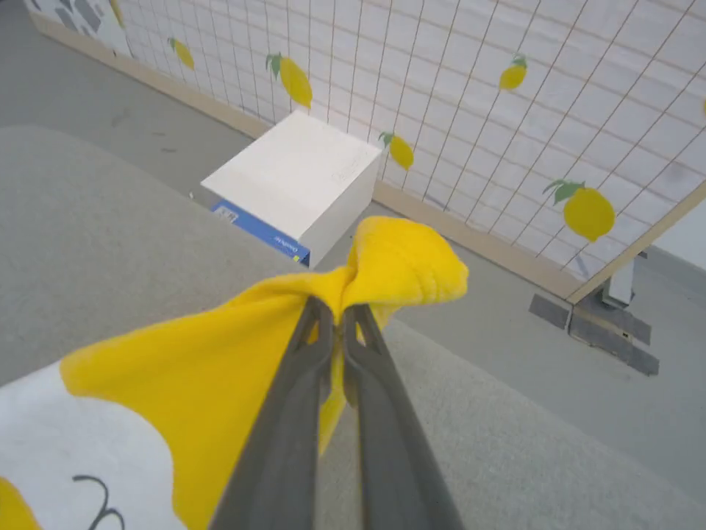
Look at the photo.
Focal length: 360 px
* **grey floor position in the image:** (72, 81)
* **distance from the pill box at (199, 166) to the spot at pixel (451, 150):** Not in view.
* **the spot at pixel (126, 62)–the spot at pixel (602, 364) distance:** 138 cm.
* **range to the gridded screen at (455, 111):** 61 cm.
